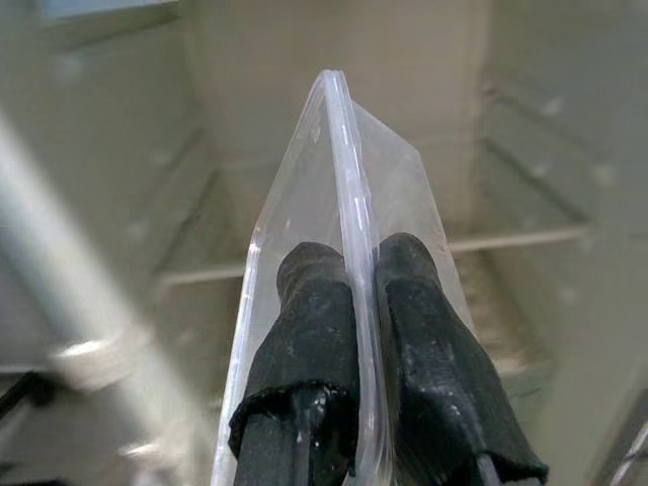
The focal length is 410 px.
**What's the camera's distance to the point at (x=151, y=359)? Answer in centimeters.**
The camera is 32.2 cm from the point at (x=151, y=359).

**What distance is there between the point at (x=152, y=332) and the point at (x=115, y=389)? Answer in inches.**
Straight line: 2.1 in.

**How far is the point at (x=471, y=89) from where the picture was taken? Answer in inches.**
19.0 in.

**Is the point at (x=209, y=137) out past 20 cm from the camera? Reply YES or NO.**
YES

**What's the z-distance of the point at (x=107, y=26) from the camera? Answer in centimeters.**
The depth is 30.3 cm.

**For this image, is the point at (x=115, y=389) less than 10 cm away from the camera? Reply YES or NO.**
NO

